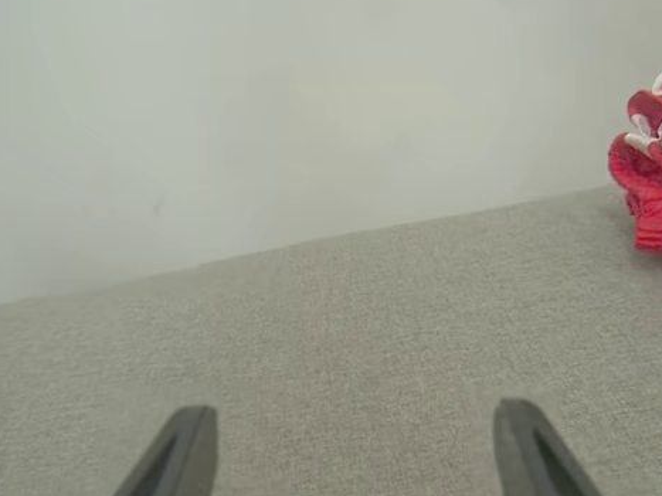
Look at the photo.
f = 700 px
1. Tell me the distance from the viewpoint to the point at (x=285, y=254). Give it in inches.
Around 16.7 in.
2. For this image, determine the depth of the point at (x=367, y=277). Give it in inches.
Around 14.2 in.
3. Let me know whether the point at (x=248, y=190) is farther from the camera than 60 in. (Y/N)
N.
4. What's the depth of the point at (x=464, y=166) in this frame? Give it in inches.
Around 22.7 in.
5. How far into the scene is the point at (x=166, y=390), counting from the camera? Give it in inches.
Around 11.3 in.
6. Which is further into the scene, the point at (x=172, y=349) or the point at (x=207, y=77)?
The point at (x=207, y=77).
7. In three-dimensional space, how far apart are the point at (x=166, y=390) and the point at (x=172, y=349)? Give it in inches.
Around 1.5 in.
